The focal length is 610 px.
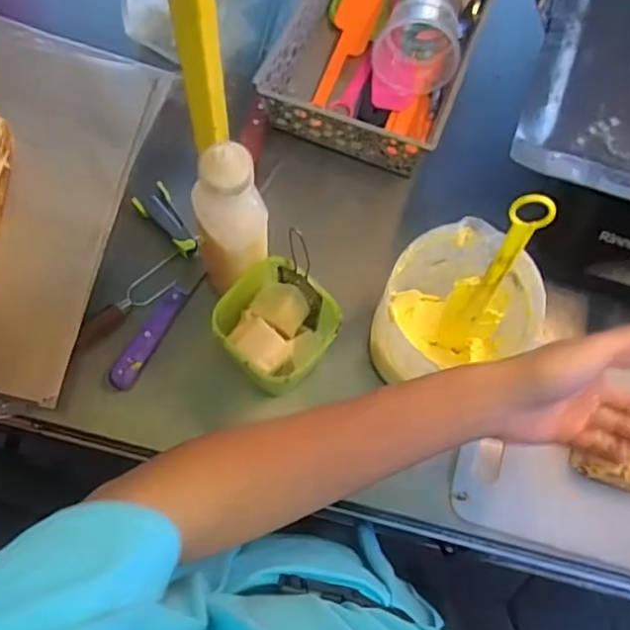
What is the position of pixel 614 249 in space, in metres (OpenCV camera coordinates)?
(0.295, -0.062, 0.637)

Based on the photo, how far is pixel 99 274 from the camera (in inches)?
24.24

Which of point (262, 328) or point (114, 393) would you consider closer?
point (262, 328)

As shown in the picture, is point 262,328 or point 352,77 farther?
point 352,77

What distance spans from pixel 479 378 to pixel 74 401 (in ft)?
1.319

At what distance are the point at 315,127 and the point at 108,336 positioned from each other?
316 mm

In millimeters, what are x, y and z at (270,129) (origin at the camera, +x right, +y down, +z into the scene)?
(-52, -208, 708)

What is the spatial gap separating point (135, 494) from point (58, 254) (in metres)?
0.354

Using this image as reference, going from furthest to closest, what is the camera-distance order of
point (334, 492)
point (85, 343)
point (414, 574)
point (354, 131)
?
point (414, 574)
point (354, 131)
point (85, 343)
point (334, 492)

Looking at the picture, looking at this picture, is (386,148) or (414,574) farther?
(414,574)

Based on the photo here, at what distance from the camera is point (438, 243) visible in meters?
0.550

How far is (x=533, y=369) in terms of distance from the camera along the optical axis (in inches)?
15.98

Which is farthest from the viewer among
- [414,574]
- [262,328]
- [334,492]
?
[414,574]

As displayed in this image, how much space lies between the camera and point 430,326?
614mm

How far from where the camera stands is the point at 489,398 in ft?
1.322

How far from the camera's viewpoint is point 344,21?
74.5 cm

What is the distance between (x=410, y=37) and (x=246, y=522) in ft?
1.992

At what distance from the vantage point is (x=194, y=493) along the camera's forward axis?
0.356 m

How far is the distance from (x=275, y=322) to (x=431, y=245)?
0.156 meters

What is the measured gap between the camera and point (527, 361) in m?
0.405

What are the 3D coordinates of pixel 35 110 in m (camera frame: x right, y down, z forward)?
(-0.300, -0.217, 0.651)

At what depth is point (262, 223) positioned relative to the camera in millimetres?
520

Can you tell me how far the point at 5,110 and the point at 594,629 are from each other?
54.59 inches
